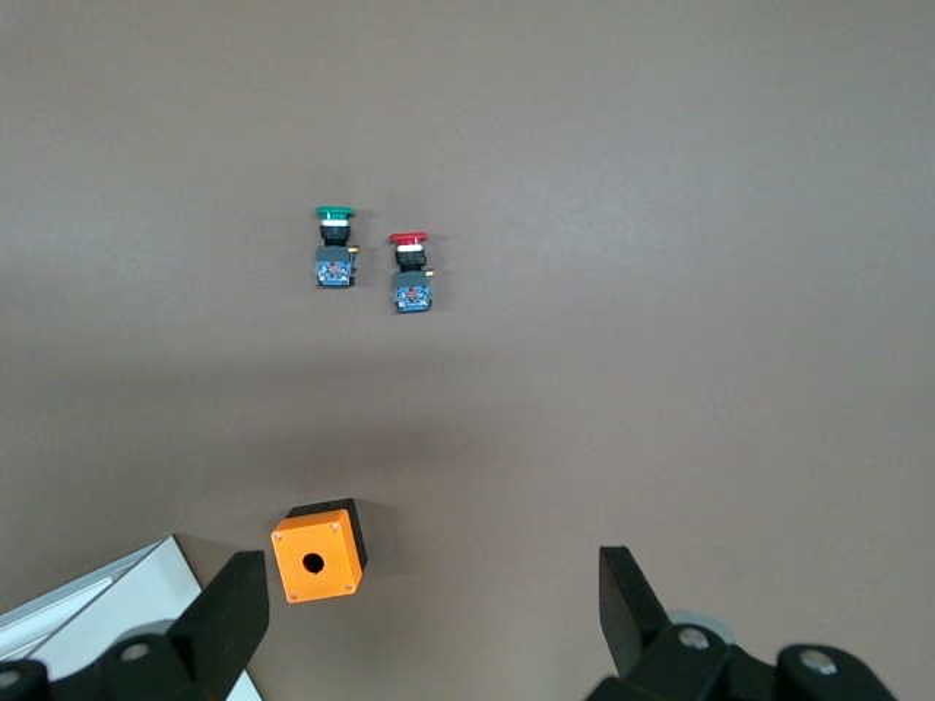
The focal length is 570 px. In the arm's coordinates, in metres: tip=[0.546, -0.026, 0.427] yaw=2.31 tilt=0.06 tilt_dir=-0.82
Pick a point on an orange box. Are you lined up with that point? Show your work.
Orange box: at (319, 548)
Where the gripper would land: (481, 360)
Offset right in the image ≈ -0.162 m
Offset up in the image ≈ -0.181 m
Image right, in the arm's axes = (cos(yaw), sin(yaw)) = (cos(2.31), sin(2.31)) = (-0.674, 0.739)
Image up, in the arm's axes = (-sin(yaw), cos(yaw)) = (-0.739, -0.674)
Move = offset right × image right + offset up × image up = -0.162 × (-0.674, 0.739) + (-0.181) × (-0.739, -0.674) = (0.243, 0.002) m
Target = tip + move = (0.546, -0.026) + (0.243, 0.002) = (0.789, -0.024) m
Length of the move = √(0.243² + 0.002²) = 0.243 m
Lined up (within 0.02 m)? 0.243 ≥ 0.02, so no
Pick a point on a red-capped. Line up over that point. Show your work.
Red-capped: at (411, 237)
Where the gripper would land: (481, 360)
Offset right in the image ≈ -0.066 m
Offset up in the image ≈ 0.128 m
Image right, in the arm's axes = (cos(yaw), sin(yaw)) = (cos(2.31), sin(2.31)) = (-0.674, 0.739)
Image up, in the arm's axes = (-sin(yaw), cos(yaw)) = (-0.739, -0.674)
Move = offset right × image right + offset up × image up = -0.066 × (-0.674, 0.739) + 0.128 × (-0.739, -0.674) = (-0.050, -0.135) m
Target = tip + move = (0.546, -0.026) + (-0.050, -0.135) = (0.496, -0.161) m
Length of the move = √((-0.050)² + (-0.135)²) = 0.144 m
Already lined up (within 0.02 m)? 0.144 ≥ 0.02, so no
